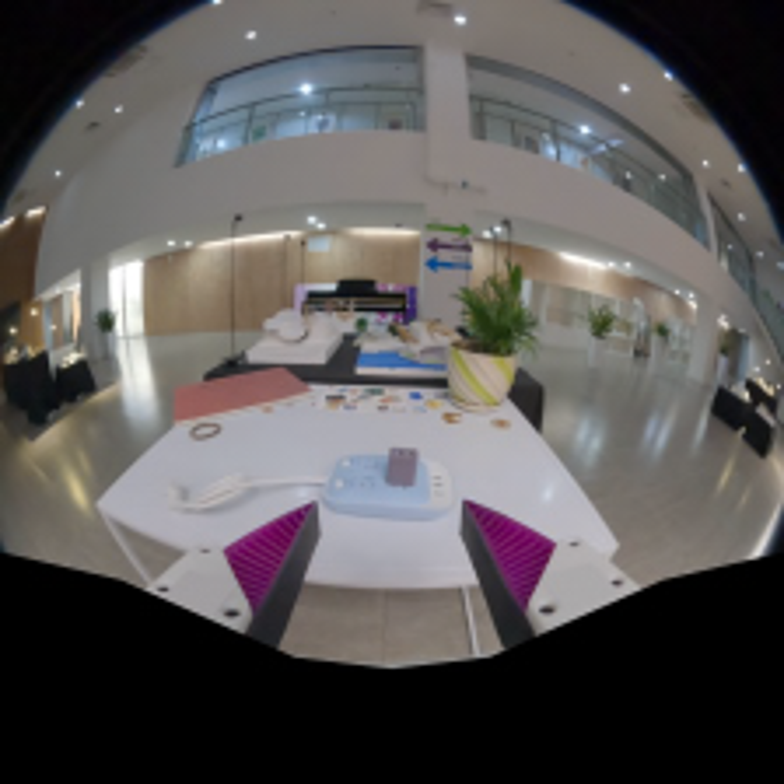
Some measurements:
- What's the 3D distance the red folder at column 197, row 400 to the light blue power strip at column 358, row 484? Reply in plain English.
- I'd say 54.9 cm.
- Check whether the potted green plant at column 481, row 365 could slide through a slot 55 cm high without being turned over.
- yes
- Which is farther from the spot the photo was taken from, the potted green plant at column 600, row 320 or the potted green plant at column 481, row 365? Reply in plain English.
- the potted green plant at column 600, row 320
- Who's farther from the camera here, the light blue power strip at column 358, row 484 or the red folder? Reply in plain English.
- The red folder is more distant.
